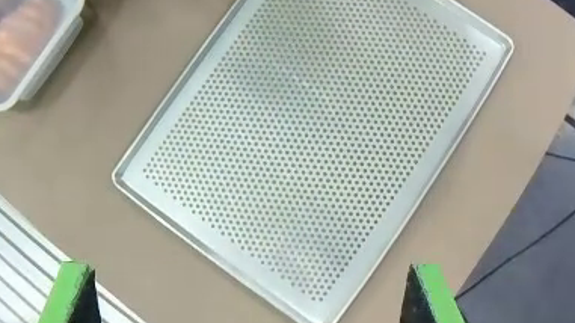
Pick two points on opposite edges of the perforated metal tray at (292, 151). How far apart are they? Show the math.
True size ≈ 30.8 cm
Edges: (207, 43), (423, 194)
Size in pixels = √((423 − 207)² + (194 − 43)²) = 264 px
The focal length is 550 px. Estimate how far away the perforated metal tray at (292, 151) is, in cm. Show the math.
Distance = focal length × true size ÷ size in pixels = 550 × 30.8 ÷ 264 = 64.2 cm
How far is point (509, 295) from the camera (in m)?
1.36
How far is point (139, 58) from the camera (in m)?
0.66
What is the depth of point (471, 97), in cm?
59.9
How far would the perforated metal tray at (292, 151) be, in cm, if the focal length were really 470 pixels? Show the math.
Distance = focal length × true size ÷ size in pixels = 470 × 30.8 ÷ 264 = 54.8 cm
